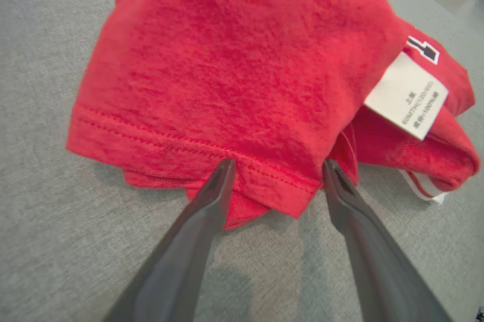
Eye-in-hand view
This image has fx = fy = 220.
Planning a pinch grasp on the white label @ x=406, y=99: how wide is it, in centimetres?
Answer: 2.8 centimetres
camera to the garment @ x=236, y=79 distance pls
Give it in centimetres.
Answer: 9.0 centimetres
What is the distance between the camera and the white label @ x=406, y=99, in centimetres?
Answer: 9.3 centimetres
